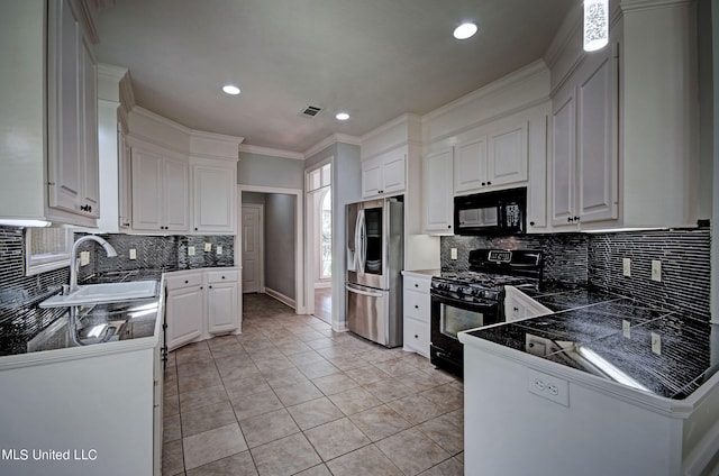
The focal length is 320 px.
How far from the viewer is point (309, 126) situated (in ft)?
13.0

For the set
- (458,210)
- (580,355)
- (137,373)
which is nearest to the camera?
(580,355)

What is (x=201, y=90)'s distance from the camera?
9.80 feet

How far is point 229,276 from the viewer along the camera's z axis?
13.9 ft

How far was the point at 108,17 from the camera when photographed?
201cm

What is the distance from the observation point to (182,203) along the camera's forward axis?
3896mm

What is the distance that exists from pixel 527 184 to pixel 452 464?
2122 mm

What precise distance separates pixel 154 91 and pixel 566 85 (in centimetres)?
347

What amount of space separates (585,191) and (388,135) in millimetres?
2476

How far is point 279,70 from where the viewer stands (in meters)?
2.64

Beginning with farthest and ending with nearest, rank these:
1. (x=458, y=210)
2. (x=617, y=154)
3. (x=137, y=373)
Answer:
(x=458, y=210) > (x=617, y=154) > (x=137, y=373)

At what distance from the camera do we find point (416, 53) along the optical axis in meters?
2.40

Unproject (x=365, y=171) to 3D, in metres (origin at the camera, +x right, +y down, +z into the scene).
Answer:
(0.08, -0.91, 4.34)

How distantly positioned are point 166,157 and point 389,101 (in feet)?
8.63

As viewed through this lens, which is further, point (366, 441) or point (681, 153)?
point (366, 441)

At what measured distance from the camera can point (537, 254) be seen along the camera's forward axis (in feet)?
9.19

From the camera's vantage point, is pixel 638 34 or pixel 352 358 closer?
pixel 638 34

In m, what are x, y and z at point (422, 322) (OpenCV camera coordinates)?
(0.67, 0.89, 3.35)

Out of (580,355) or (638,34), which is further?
(638,34)

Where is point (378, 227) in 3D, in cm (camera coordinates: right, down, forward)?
(22, -12, 371)

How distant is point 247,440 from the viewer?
2041mm

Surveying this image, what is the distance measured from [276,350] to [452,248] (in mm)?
2322

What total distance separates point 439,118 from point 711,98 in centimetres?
234
